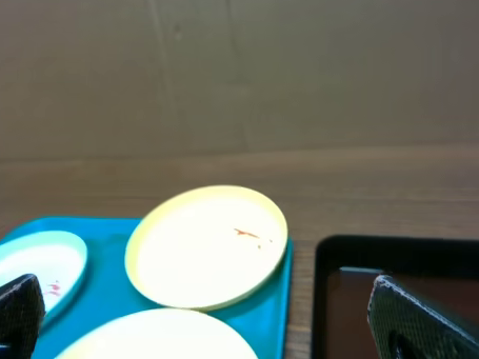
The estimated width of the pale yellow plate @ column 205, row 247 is 18.1 cm.
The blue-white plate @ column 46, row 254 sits 45.5 cm from the camera.
